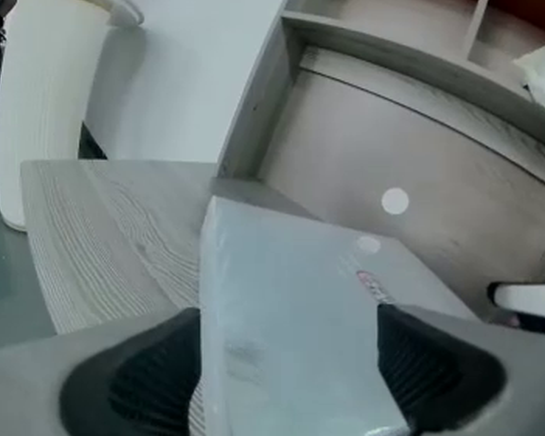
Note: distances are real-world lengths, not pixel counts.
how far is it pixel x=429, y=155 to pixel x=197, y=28 The segment joining pixel x=429, y=155 and pixel x=197, y=28 has a length of 79.7 cm.
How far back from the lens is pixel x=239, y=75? Looking through the camera, pixel x=239, y=75 is about 57.0 cm away.
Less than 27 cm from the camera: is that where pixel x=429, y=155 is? Nope.
